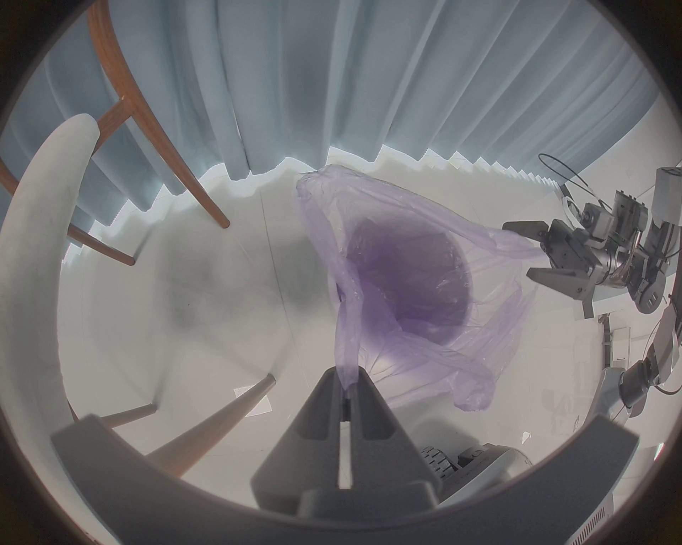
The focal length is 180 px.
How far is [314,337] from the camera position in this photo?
0.426 metres

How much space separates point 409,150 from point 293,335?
0.737 meters

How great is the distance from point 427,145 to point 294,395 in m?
0.876

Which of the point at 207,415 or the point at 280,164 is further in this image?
the point at 280,164

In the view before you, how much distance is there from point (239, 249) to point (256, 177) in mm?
252

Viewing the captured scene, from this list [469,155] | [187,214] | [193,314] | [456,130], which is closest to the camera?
[193,314]

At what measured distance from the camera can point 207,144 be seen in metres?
0.380

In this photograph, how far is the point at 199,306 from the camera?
392mm

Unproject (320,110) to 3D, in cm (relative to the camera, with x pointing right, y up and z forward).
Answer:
(-4.7, 37.4, 33.8)

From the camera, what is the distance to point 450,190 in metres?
0.649

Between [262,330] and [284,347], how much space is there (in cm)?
6.7

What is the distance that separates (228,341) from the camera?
38.7 cm

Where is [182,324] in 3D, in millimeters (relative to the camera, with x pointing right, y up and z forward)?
(-404, -133, 372)

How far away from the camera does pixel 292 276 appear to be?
455 mm

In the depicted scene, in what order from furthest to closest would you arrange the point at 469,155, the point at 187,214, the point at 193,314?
the point at 469,155 > the point at 187,214 > the point at 193,314

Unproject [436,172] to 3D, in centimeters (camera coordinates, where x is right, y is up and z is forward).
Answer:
(40.6, 42.0, 66.3)

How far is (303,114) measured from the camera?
1.222 feet

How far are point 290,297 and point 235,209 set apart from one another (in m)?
0.309

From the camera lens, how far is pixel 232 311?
1.333ft

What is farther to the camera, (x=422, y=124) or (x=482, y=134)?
(x=482, y=134)

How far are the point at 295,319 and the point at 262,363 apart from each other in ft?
0.439

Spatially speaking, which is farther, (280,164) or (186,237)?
(280,164)

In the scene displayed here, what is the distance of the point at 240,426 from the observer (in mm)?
331
